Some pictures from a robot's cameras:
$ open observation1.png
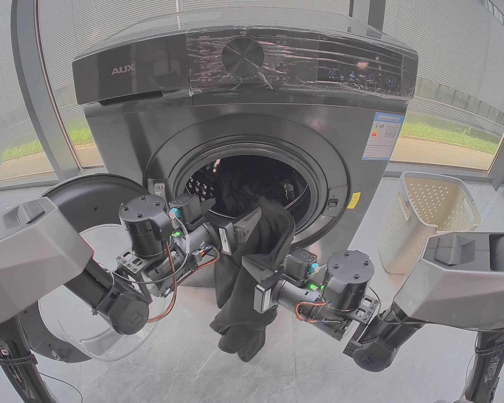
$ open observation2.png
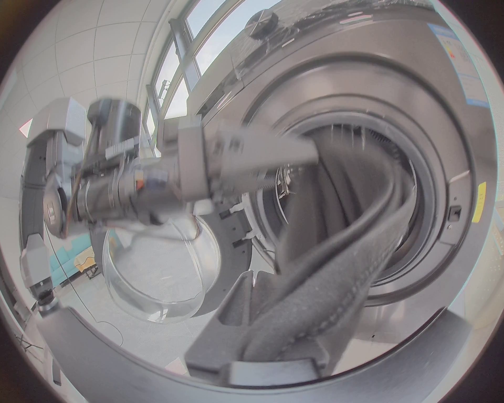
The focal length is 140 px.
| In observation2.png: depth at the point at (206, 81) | 24.1 centimetres |
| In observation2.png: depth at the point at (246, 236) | 32.3 centimetres |
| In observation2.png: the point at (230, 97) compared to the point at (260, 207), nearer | the point at (230, 97) |
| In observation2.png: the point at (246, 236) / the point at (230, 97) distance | 30.4 centimetres |
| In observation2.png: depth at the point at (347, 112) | 13.0 centimetres |
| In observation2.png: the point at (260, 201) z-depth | 29.3 centimetres |
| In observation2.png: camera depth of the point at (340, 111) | 13.5 centimetres |
